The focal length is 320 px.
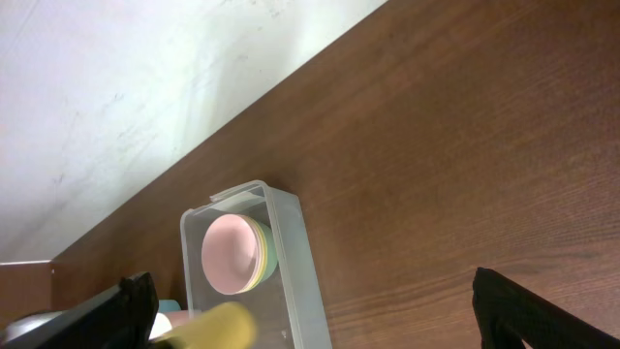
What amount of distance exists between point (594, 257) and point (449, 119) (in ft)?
0.685

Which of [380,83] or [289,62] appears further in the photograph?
[289,62]

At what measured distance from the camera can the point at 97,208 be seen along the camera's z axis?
2.574 ft

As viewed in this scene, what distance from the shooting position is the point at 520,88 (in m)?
0.370

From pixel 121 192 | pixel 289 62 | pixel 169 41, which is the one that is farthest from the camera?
pixel 121 192

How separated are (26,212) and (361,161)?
2.497 ft

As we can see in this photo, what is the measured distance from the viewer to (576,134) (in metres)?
0.335

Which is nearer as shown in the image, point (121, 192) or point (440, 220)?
point (440, 220)

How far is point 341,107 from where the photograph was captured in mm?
498

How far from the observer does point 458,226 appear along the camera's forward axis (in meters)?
0.383

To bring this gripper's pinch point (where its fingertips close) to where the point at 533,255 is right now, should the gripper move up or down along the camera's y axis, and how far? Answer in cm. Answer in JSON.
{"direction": "down", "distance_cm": 5.5}

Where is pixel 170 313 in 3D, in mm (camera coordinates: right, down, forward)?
(-234, 241, 536)

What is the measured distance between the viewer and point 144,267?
711 mm

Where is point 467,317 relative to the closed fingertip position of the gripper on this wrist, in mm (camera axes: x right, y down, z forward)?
(187, 133, 268)

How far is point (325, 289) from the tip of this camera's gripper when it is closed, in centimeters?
39.5

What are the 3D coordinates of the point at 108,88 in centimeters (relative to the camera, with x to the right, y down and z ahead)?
(-29.8, -12.7, 46.9)

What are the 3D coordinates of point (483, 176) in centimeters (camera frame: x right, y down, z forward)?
(21.3, 0.4, 37.7)

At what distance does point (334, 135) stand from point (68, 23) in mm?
368

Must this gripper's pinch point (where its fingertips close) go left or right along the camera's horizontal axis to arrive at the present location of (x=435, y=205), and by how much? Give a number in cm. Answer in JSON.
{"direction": "right", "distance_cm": 16.4}

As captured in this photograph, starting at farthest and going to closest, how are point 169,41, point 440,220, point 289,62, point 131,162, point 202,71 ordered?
point 131,162, point 289,62, point 202,71, point 169,41, point 440,220

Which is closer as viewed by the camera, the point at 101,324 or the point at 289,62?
the point at 101,324

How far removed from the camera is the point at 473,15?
412 mm

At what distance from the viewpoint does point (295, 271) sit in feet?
1.391

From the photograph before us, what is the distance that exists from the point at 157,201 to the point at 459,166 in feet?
2.086

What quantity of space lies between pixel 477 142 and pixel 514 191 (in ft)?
0.233

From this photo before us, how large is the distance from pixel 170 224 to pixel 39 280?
63.7cm

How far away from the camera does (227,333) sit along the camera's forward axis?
13.25 inches
